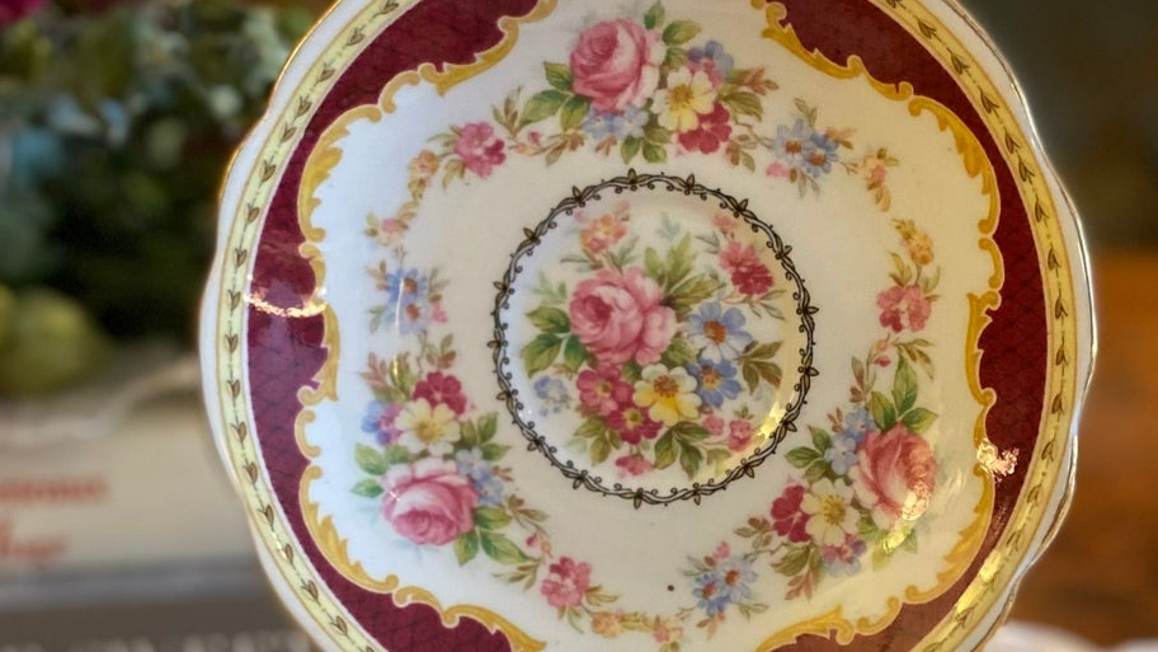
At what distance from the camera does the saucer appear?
43.4 cm.

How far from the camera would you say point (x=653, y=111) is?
42.7 cm.

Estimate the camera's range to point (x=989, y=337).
42.0 cm.

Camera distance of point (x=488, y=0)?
41.8 cm.

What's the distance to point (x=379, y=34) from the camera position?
41.5 cm.

